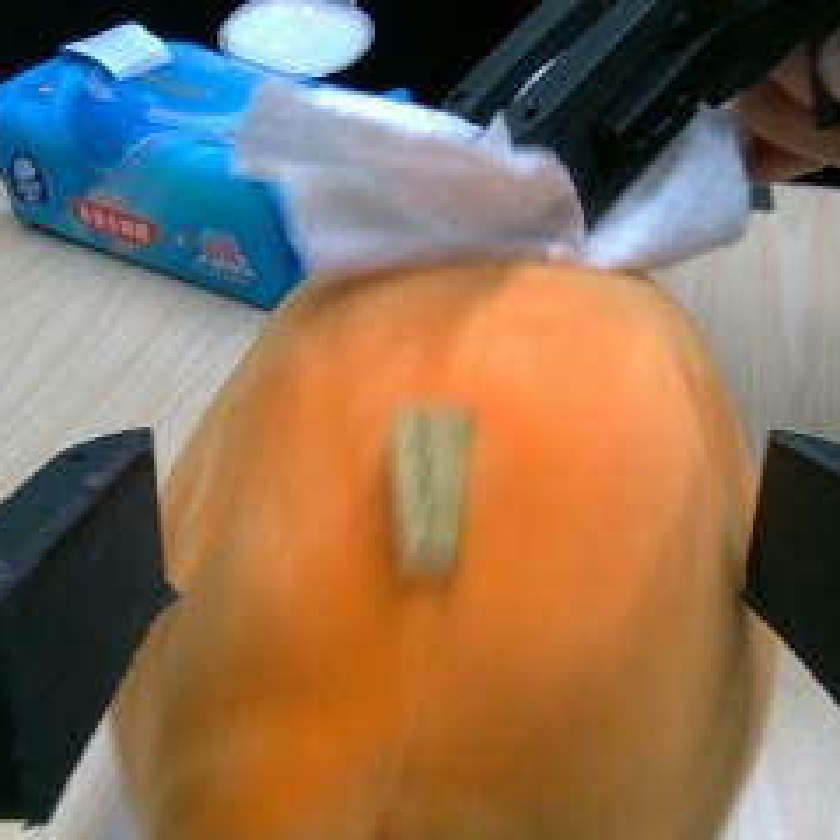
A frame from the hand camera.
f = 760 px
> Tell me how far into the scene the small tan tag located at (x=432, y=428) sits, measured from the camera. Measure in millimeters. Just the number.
99
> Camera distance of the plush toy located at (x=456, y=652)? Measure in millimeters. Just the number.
94
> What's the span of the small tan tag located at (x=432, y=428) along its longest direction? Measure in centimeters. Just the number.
2.2
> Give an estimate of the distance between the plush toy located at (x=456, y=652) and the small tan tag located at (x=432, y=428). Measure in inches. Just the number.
1.1
